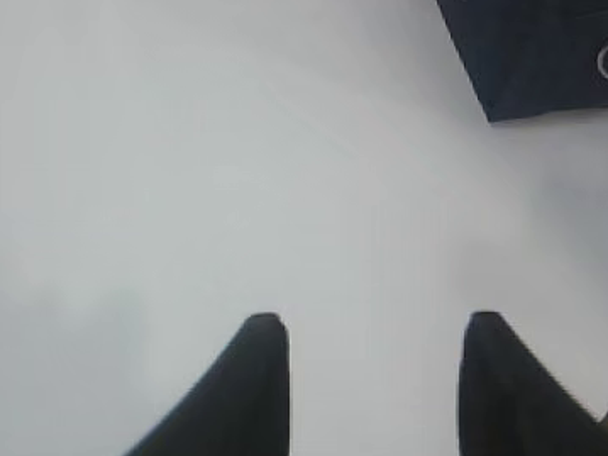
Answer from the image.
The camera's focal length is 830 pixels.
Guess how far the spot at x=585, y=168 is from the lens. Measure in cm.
The depth is 39.9 cm.

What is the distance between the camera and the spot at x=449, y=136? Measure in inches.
Roughly 16.1 in from the viewpoint.

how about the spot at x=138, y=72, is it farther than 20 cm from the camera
yes

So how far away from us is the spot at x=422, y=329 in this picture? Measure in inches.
I'd say 14.0 in.

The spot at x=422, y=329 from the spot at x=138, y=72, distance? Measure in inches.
Just about 7.8 in.

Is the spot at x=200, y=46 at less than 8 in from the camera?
no

